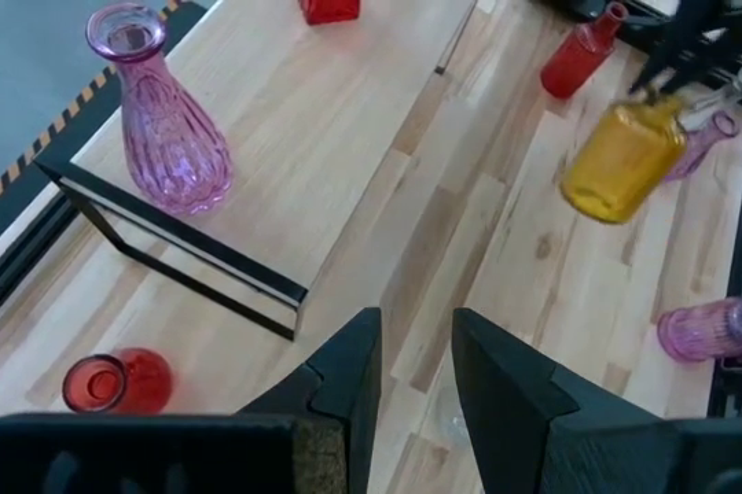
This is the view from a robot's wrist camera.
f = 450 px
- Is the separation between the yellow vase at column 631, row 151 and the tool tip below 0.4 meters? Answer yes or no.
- yes
